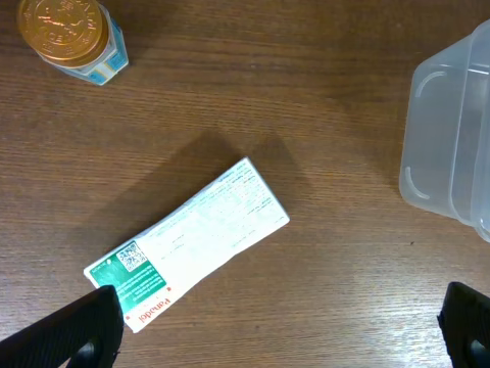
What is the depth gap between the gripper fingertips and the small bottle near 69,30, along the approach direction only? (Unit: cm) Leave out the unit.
11.0
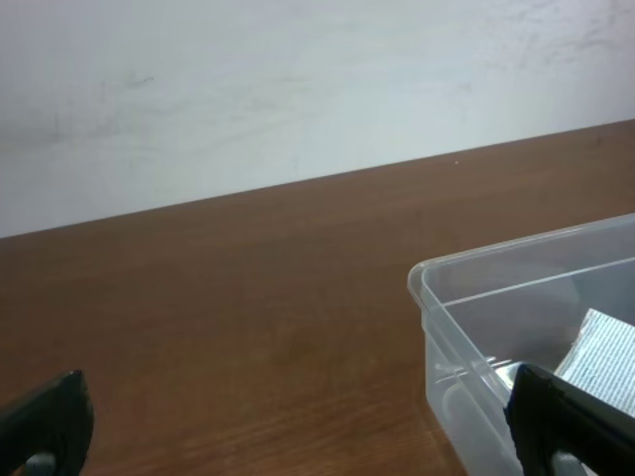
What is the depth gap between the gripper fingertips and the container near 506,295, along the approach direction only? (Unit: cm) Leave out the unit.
16.4
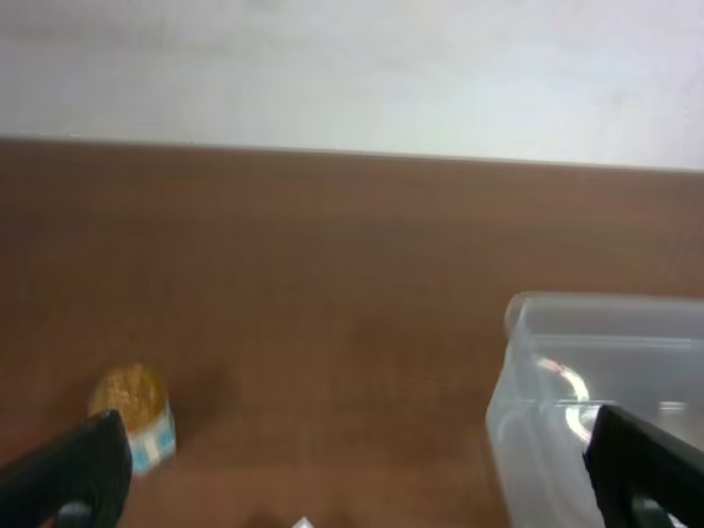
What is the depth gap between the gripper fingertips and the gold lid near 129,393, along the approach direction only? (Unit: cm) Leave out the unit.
13.1
